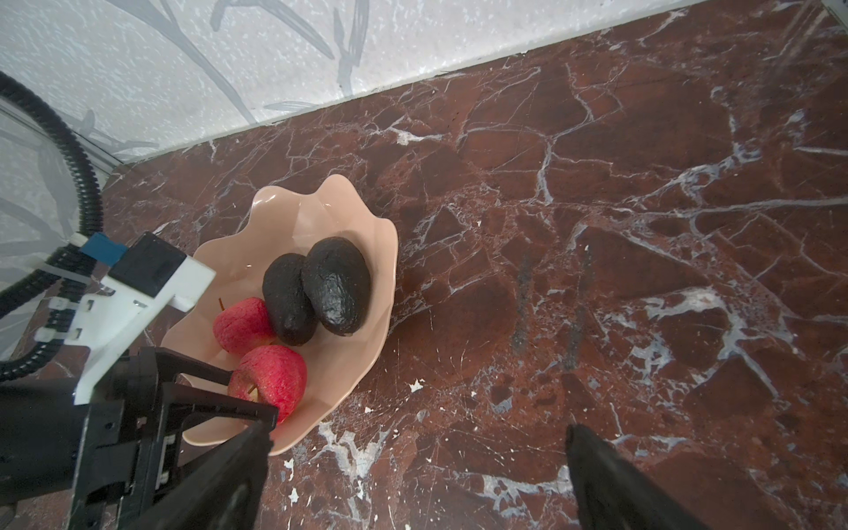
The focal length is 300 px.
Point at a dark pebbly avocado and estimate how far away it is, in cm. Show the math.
Position in the image: (337, 277)
Endpoints: (317, 242), (360, 326)
Size in the image = √((360 - 317)² + (326 - 242)²) = 94 px
Real size ≈ 8.4 cm
Depth = focal length × real size / size in the image = 300 × 8.4 / 94 = 26.8 cm
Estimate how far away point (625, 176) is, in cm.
28.8
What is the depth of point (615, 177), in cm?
29.1
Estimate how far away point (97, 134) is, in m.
0.61
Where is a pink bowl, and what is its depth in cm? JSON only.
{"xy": [293, 219], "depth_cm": 35.1}
